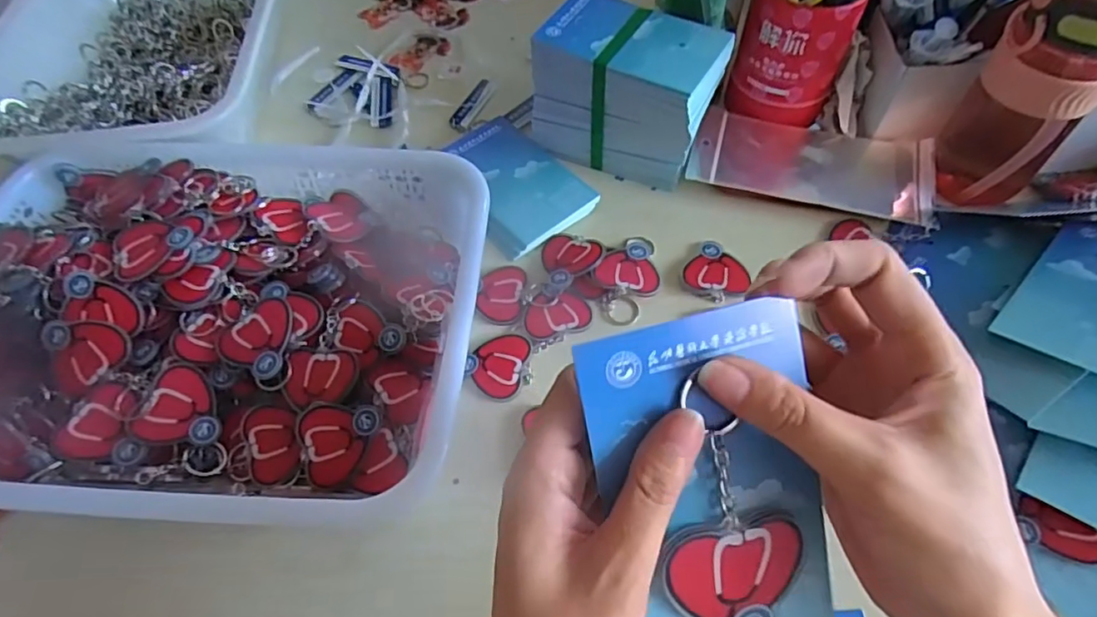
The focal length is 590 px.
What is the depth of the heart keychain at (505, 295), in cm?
45.9
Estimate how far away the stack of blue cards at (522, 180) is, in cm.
51.3
